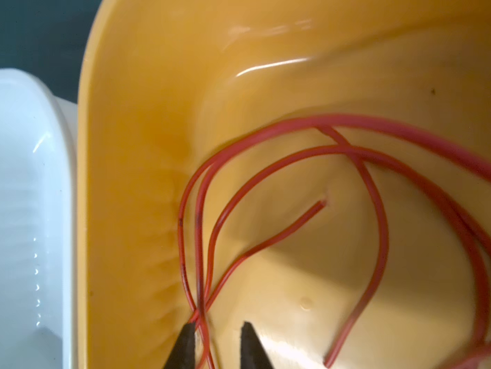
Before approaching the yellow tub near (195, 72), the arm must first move 1 cm to the left and 9 cm up.
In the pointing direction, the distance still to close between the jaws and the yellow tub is 6 cm.
